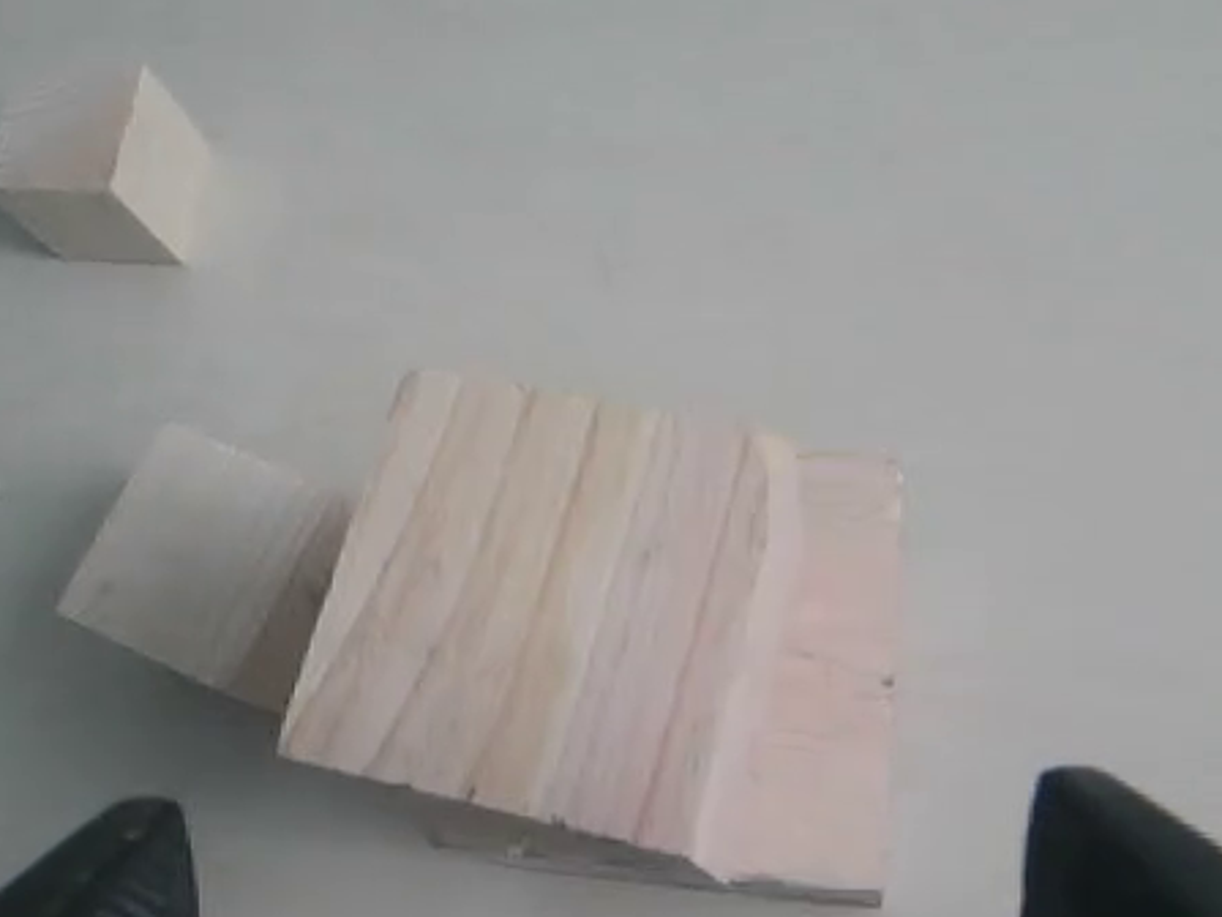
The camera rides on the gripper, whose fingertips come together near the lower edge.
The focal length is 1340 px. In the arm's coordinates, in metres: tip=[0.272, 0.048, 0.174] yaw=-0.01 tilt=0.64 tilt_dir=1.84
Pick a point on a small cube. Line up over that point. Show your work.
Small cube: pixel (96, 165)
Where the gripper would land: (676, 879)
Offset right in the picture ≈ -0.164 m
Offset up in the picture ≈ 0.175 m
Picture right, in the arm's axes = (cos(yaw), sin(yaw)) = (cos(-0.01), sin(-0.01)) = (1.000, -0.010)
Picture up, in the arm's axes = (-sin(yaw), cos(yaw)) = (0.010, 1.000)
Move = offset right * picture right + offset up * picture up = -0.164 * (1.000, -0.010) + 0.175 * (0.010, 1.000) = (-0.162, 0.177) m
Target = tip + move = (0.272, 0.048) + (-0.162, 0.177) = (0.110, 0.225) m
Distance to move = sqrt((-0.162)^2 + 0.177^2) = 0.240 m
Lined up to begin with (within 0.02 m)? 0.240 >= 0.02, so no
